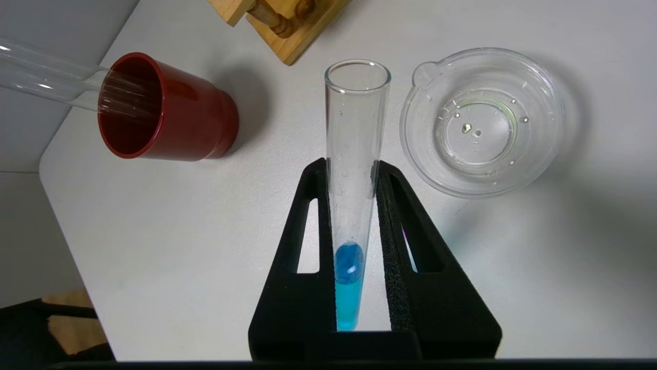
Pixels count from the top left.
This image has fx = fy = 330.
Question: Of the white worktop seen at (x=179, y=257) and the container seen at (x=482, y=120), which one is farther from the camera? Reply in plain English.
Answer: In this photo, of the container seen at (x=482, y=120) and the white worktop seen at (x=179, y=257), the more distant one is the white worktop.

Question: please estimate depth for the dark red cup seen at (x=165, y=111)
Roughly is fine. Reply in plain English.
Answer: The photo places the dark red cup seen at (x=165, y=111) at a depth of 9 in.

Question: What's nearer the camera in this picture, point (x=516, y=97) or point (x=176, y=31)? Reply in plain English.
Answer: Between point (x=516, y=97) and point (x=176, y=31), the one that comes first in depth is point (x=516, y=97).

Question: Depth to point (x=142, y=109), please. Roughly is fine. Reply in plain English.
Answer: Looking through the camera, point (x=142, y=109) is about 11 in away.

